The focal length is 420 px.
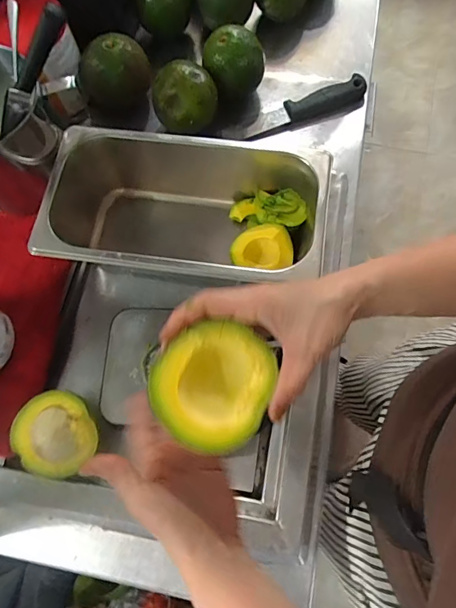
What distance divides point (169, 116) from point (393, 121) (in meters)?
1.272

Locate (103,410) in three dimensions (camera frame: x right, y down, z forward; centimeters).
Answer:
(-13.8, 11.8, 46.8)

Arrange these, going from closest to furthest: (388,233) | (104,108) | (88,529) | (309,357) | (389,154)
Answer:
(309,357) → (88,529) → (104,108) → (388,233) → (389,154)

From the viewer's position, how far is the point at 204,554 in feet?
0.936

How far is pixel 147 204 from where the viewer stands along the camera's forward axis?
59.2 centimetres

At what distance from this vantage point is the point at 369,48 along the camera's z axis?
0.626 metres

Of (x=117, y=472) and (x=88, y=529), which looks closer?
(x=117, y=472)

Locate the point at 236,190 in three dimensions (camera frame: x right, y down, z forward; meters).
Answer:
(0.011, -0.154, 0.571)

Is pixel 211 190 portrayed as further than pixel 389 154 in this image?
No

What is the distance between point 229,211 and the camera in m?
0.570

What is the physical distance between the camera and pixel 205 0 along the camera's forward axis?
0.606 m

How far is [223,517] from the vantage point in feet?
1.021

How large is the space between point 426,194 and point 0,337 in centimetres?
145.5

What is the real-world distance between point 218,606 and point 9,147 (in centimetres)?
49.1

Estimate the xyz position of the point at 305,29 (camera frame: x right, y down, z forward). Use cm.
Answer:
(11.8, -41.4, 63.8)

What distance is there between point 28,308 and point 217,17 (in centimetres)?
49.8

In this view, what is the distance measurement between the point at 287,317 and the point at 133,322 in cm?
26.3

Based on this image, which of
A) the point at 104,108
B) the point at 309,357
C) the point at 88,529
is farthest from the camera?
the point at 104,108

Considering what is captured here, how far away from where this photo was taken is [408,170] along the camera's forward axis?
1501 mm

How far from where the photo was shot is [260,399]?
28.9cm

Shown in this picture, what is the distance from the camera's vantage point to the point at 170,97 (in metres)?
0.531

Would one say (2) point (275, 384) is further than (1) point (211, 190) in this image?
No

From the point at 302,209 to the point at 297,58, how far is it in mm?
280
